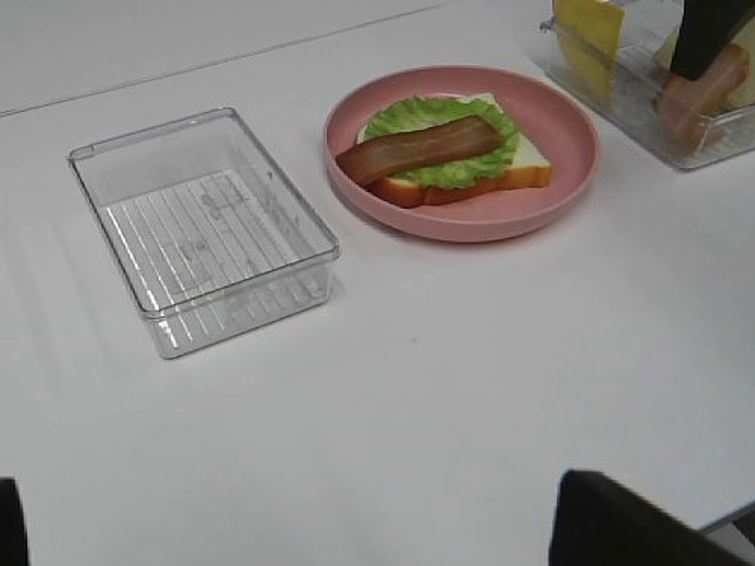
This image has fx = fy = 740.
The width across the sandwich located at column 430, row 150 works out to 151 mm.
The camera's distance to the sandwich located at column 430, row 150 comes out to 562 mm.
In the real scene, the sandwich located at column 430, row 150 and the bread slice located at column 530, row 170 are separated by 76 mm, point to point.
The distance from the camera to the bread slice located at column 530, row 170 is 562 mm.
